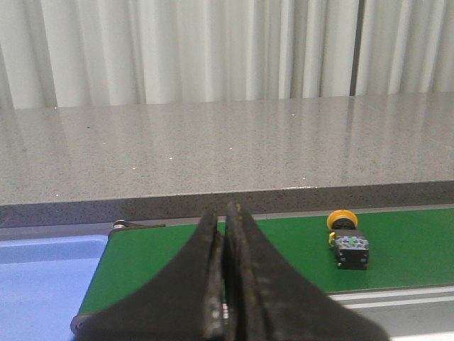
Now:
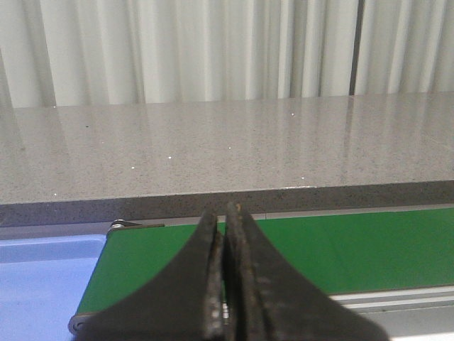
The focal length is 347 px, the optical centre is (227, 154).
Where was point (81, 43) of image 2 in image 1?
[82, 44]
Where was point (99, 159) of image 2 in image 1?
[100, 160]
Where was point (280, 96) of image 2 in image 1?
[281, 97]
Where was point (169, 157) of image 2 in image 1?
[170, 158]
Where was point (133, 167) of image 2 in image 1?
[134, 168]
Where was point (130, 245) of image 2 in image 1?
[131, 245]
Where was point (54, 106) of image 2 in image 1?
[56, 107]
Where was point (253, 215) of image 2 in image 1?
[253, 215]
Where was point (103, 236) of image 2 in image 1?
[105, 236]
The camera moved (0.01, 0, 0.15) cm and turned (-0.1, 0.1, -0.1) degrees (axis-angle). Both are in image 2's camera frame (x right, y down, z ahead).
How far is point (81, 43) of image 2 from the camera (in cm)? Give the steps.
In image 1: (82, 44)
Lens distortion: small
With the camera's turn undone = (82, 44) rotated by (0.1, -0.1, 0.1) degrees = (81, 43)
Parallax in x = 81 - 81 = 0 px, too small to triangulate
Estimated depth ≈ 109.1 cm
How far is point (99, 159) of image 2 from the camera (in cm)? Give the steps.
In image 1: (100, 160)
Lens distortion: small
With the camera's turn undone = (100, 160) rotated by (0.1, -0.1, 0.1) degrees = (99, 159)
Parallax in x = 99 - 99 = 0 px, too small to triangulate
Estimated depth ≈ 68.9 cm
